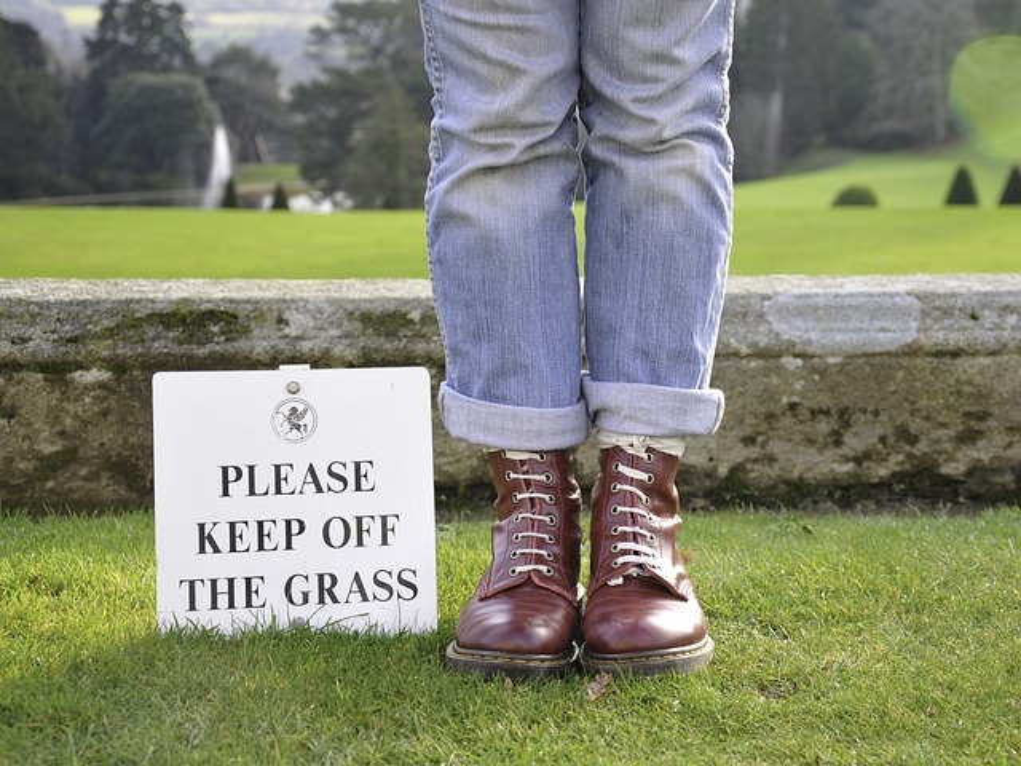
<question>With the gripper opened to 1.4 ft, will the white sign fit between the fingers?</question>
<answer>yes</answer>
